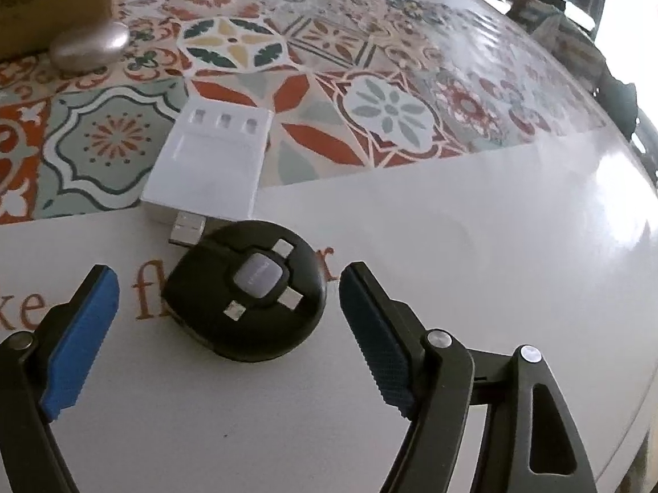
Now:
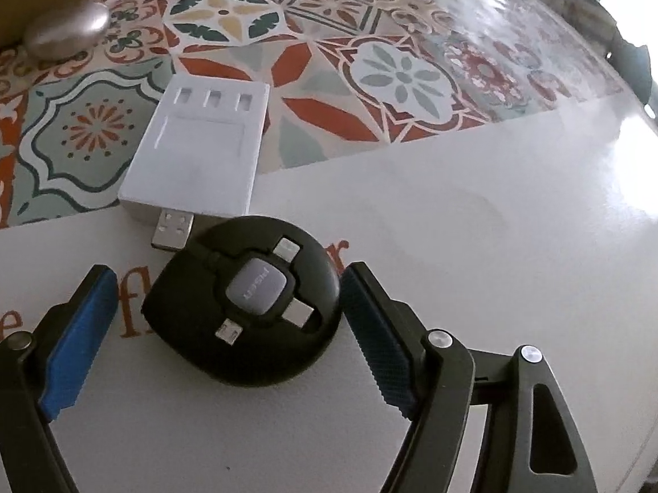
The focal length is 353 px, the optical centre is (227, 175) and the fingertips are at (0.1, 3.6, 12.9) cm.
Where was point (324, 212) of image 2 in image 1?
[315, 222]
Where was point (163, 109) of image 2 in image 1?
[179, 127]
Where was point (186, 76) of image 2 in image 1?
[199, 98]
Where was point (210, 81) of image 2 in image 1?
[221, 105]
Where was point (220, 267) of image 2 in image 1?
[229, 258]
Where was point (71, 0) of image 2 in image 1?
[94, 17]
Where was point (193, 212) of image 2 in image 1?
[205, 215]
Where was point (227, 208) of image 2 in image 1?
[234, 214]
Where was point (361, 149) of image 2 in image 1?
[348, 171]
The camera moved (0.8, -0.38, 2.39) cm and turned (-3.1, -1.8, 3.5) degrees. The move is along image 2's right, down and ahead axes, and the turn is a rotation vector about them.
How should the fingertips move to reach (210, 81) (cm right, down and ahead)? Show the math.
In image 1: (221, 105)
Lens distortion: small
With the camera's turn undone = (221, 105) rotated by (3.1, 1.8, -3.5) degrees = (227, 85)
Disparity in x = 227 - 210 = 17 px
Pixels from centre = 227 - 227 = 0 px
Depth = (focal length * move right - pixels from centre * move ahead) / disparity = (353 * 0.8 - 0 * 2.39) / 17 = (282.4 - 0) / 17 = 282.4 / 17 = 16.6 cm
Right of the camera: about -0.8 cm
Down from the camera: about -4.6 cm
Offset = (right, down, depth) - fingertips = (-0.8, -4.6, 16.6) - (0.1, 3.6, 12.9) = (-0.9, -8.2, 3.7) cm
Between the fingers? no
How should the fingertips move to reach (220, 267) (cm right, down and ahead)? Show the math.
In image 1: (229, 258)
Lens distortion: small
With the camera's turn undone = (229, 258) rotated by (3.1, 1.8, -3.5) degrees = (244, 238)
Disparity in y = 238 - 267 = -29 px
Pixels from centre = 238 - 175 = 63 px
Depth = (focal length * move down - pixels from centre * move ahead) / disparity = (353 * (-0.38) - 63 * 2.39) / (-29) = (-134.14 - 150.57) / (-29) = -284.71 / (-29) = 9.8 cm
Right of the camera = (x - centre x) * depth / focal length = (220 - 227) * 9.8 / 353 = -0.2 cm
Down from the camera = (y - centre y) * depth / focal length = (267 - 175) * 9.8 / 353 = 2.6 cm
Offset = (right, down, depth) - fingertips = (-0.2, 2.6, 9.8) - (0.1, 3.6, 12.9) = (-0.3, -1.0, -3.1) cm
Between the fingers? maybe
